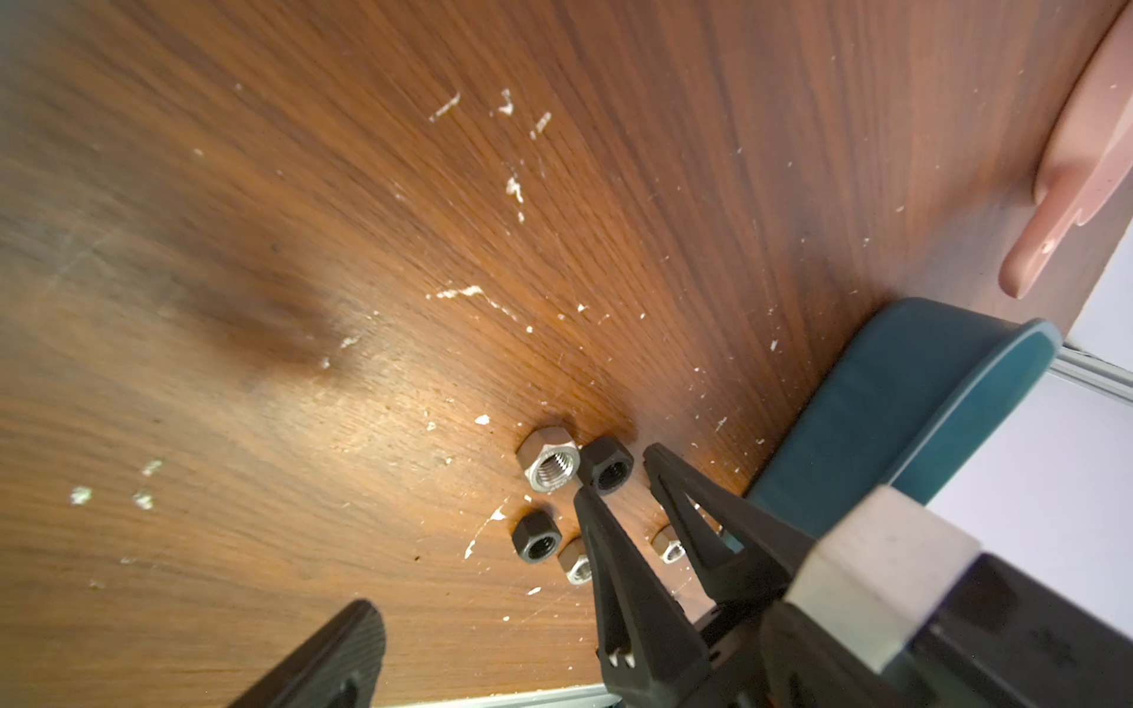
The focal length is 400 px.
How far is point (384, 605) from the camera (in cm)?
17.8
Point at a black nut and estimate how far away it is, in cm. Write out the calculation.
Location: (537, 537)
Endpoints: (515, 548), (556, 526)
Size in pixels = sqrt((556 - 515)**2 + (548 - 526)**2) = 47 px
Real size ~ 2.1 cm
Depth = focal length * real size / size in pixels = 400 * 2.1 / 47 = 17.9 cm
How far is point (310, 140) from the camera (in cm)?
8.8
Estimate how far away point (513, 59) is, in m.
0.099
